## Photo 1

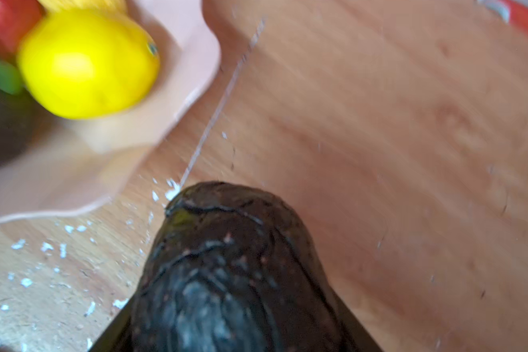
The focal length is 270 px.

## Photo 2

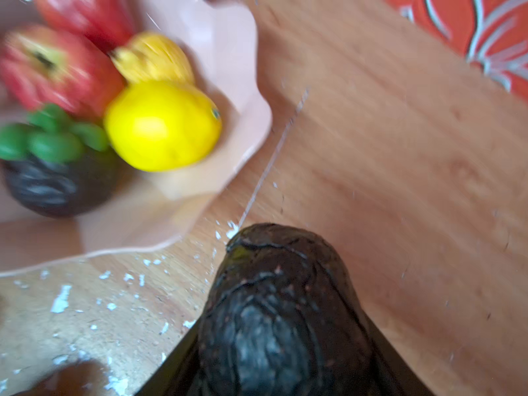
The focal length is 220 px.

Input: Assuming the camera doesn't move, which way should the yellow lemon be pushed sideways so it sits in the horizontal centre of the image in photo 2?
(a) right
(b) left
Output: a
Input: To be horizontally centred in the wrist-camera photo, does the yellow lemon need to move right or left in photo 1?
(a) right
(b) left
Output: a
